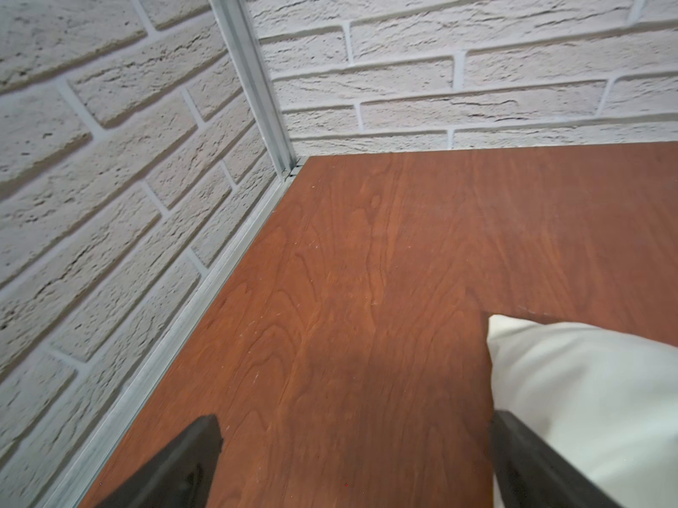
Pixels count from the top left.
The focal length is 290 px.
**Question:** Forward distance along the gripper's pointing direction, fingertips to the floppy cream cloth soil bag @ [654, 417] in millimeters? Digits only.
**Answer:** 21

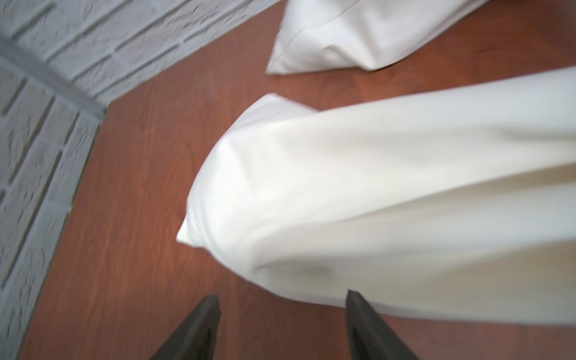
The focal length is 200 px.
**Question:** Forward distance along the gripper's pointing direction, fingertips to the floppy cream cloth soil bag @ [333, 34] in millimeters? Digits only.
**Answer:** 206

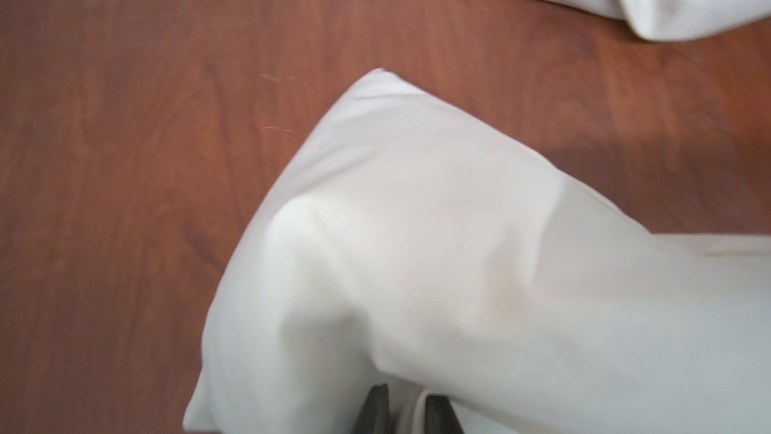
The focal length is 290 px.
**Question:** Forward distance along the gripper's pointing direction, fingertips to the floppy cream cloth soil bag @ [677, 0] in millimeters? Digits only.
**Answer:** 120

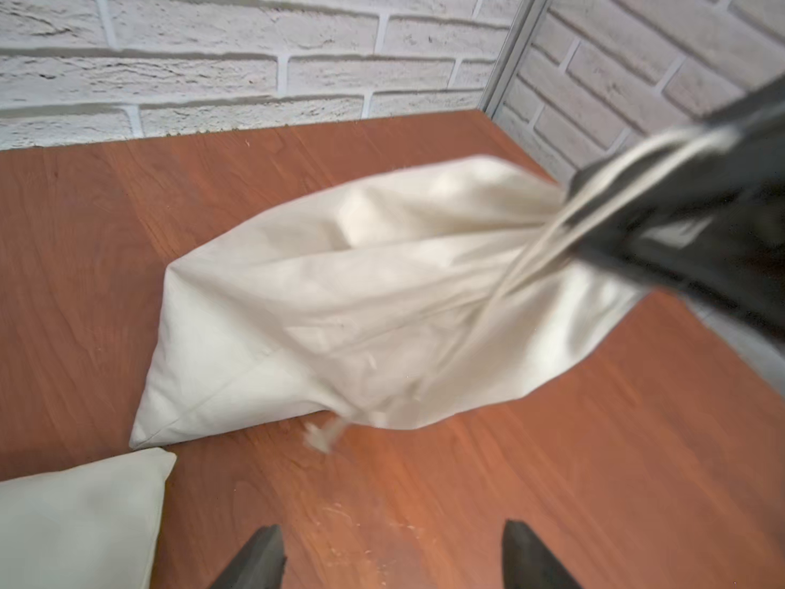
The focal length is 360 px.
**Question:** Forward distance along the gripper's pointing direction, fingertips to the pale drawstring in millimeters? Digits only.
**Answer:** 34

